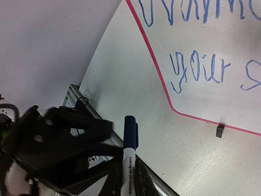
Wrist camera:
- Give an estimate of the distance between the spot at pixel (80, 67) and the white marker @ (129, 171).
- They're about 58.9 centimeters apart.
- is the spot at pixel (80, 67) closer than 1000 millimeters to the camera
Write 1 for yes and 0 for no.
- 1
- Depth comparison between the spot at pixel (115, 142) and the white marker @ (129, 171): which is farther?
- The spot at pixel (115, 142) is further.
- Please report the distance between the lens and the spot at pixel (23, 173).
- 10.2 centimeters from the camera.
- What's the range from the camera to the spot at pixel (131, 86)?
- Roughly 42.4 centimeters.
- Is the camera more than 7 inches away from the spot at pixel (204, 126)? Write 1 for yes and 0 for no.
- 1
